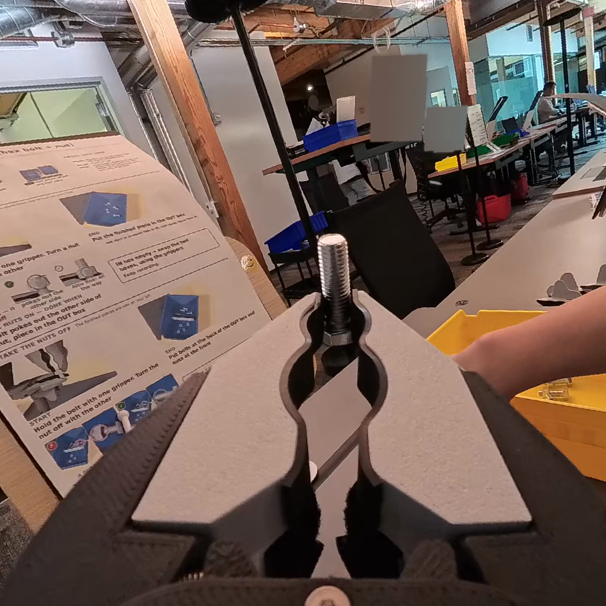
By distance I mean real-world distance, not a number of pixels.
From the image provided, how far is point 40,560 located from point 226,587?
0.030m

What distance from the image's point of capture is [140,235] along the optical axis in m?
0.487

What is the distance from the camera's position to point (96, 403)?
0.401m

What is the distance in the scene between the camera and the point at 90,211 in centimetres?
47.9

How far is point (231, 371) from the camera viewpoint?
9.7cm

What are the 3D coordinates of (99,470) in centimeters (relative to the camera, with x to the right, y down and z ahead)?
(-3.6, 3.1, 7.5)

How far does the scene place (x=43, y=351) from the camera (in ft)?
1.300

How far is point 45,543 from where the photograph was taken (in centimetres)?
6.3

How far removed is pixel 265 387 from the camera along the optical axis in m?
0.091

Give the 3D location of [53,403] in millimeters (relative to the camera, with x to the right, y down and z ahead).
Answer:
(-223, 95, 385)

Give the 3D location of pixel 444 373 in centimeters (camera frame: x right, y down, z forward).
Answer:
(3.4, 1.7, 9.1)

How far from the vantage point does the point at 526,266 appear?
1.106m

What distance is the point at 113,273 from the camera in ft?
1.488
